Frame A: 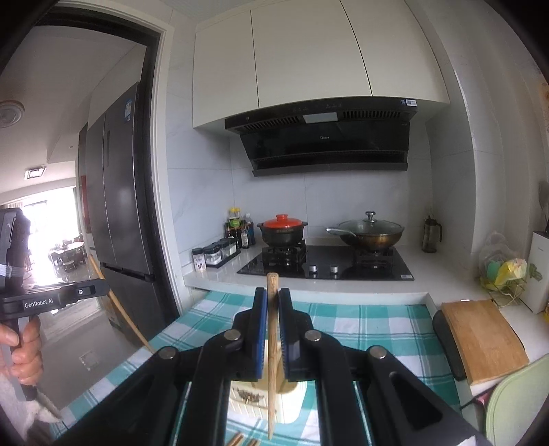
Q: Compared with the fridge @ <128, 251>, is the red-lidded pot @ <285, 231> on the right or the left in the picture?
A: Right.
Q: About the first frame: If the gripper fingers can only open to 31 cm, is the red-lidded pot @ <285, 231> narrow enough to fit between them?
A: Yes.
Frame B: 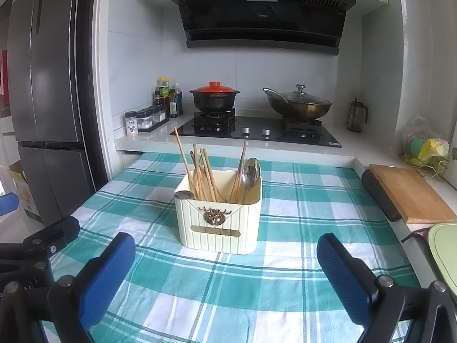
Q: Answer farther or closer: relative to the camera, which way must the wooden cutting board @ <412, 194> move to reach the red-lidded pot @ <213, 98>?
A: Farther.
